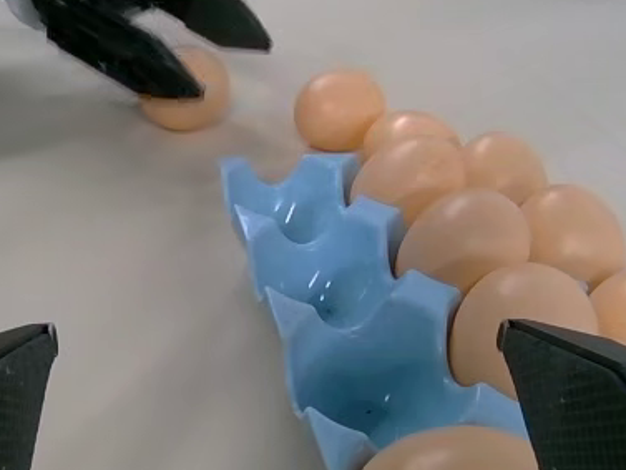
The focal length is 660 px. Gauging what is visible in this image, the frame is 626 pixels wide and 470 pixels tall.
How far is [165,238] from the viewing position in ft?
0.89

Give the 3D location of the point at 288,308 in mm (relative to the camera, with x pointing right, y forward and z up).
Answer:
(-8, 192, -21)

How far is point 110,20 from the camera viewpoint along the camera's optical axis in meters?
0.30

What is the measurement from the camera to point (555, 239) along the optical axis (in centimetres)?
23.7

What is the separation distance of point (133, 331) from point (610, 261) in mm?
165

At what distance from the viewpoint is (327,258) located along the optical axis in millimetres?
237

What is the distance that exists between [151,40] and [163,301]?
0.432ft

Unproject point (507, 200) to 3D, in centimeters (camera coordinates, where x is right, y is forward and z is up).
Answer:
(6.4, 23.1, 1.1)

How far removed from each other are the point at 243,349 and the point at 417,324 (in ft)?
0.20

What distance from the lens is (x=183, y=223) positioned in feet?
0.92

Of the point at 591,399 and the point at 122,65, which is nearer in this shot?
the point at 591,399

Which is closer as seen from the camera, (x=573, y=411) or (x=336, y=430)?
(x=573, y=411)

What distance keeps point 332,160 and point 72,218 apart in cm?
11.1

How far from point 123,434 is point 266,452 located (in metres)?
0.04

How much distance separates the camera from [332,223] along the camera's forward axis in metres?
0.24

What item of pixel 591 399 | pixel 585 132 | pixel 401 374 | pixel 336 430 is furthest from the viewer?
pixel 585 132

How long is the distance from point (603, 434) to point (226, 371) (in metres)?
0.15

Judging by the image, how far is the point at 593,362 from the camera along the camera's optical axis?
0.08 meters

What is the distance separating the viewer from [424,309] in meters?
0.20

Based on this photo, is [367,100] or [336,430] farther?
[367,100]

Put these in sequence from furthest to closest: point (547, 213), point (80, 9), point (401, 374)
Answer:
1. point (80, 9)
2. point (547, 213)
3. point (401, 374)

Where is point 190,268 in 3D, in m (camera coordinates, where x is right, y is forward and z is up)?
(-0.048, 0.257, -0.013)

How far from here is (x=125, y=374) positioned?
0.20m
